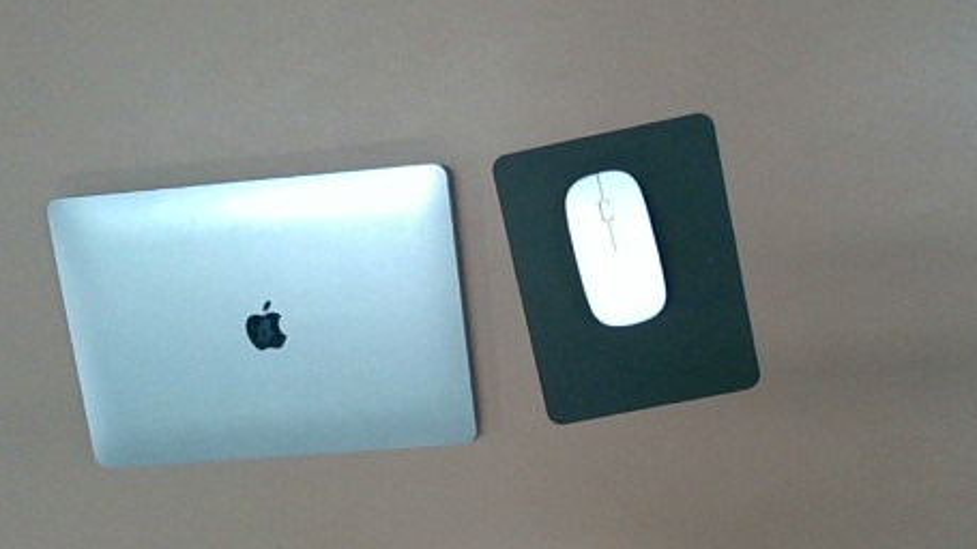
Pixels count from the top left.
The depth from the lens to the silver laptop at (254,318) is 62.6 cm.
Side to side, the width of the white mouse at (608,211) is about 5.8 cm.
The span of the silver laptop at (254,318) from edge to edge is 20.9 cm.
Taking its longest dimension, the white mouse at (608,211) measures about 11.0 cm.
